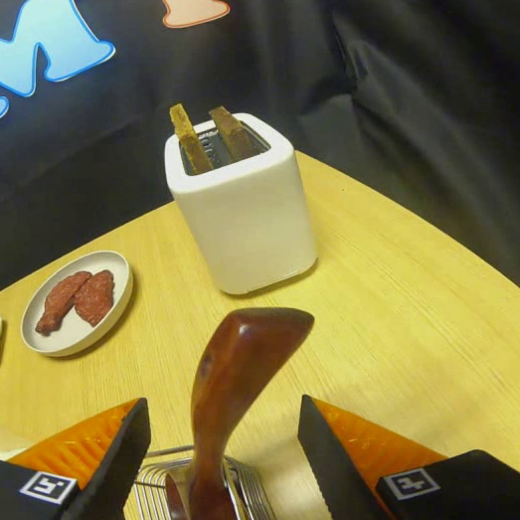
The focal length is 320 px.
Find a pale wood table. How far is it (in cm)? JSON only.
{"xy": [429, 325], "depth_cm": 26.1}
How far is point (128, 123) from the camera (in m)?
0.591
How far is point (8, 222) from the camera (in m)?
0.591
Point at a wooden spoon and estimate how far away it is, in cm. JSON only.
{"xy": [230, 405], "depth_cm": 9.7}
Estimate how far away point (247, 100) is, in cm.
65.7
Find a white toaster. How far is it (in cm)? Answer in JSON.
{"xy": [245, 211], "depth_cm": 28.8}
